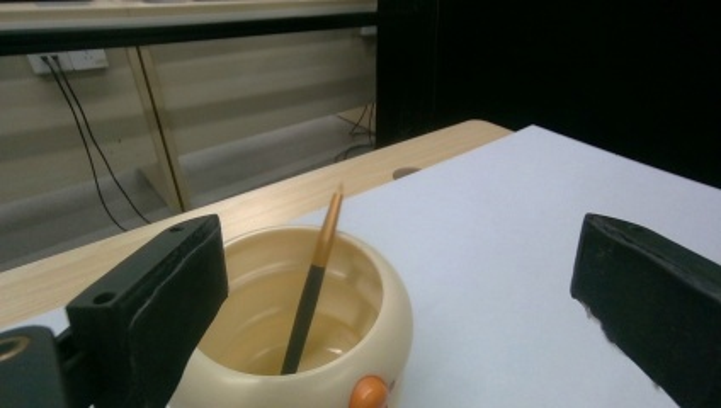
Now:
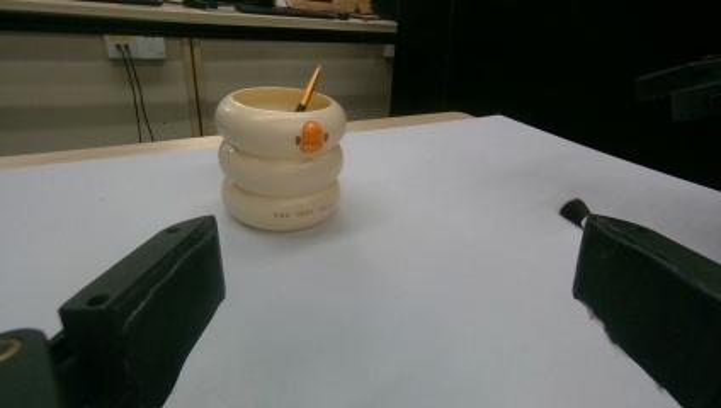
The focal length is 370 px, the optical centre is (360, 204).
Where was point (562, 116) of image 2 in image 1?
[577, 100]
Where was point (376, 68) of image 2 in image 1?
[354, 49]
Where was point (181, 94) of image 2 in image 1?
[133, 105]
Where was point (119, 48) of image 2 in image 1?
[46, 60]
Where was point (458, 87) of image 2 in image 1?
[449, 68]
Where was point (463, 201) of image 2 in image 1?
[561, 327]
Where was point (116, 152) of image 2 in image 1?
[22, 278]
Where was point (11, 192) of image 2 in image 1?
out of view
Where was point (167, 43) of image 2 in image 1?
[106, 47]
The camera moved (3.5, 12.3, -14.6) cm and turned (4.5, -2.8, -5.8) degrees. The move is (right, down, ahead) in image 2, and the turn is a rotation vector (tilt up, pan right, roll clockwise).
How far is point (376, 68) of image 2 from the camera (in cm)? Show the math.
Same point in image 1: (354, 49)
Lens distortion: small
With the camera's turn undone = (354, 49) rotated by (-4.5, 2.8, 5.8) degrees = (386, 83)
Disparity in y = 83 - 68 = 15 px
Pixels from centre = 83 - 204 = -121 px
Depth = (focal length * move down - pixels from centre * move ahead) / disparity = (370 * 12.3 - (-121) * (-14.6)) / 15 = (4551 - 1766.6) / 15 = 2784.4 / 15 = 185.6 cm
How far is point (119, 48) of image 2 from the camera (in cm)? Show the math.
Same point in image 1: (46, 60)
Lens distortion: small
With the camera's turn undone = (46, 60) rotated by (-4.5, 2.8, 5.8) degrees = (98, 69)
Disparity in x = 98 - 119 = -21 px
Pixels from centre = 98 - 360 = -262 px
Depth = (focal length * move right - pixels from centre * move ahead) / disparity = (370 * 3.5 - (-262) * (-14.6)) / (-21) = (1295 - 3825.2) / (-21) = -2530.2 / (-21) = 120.5 cm
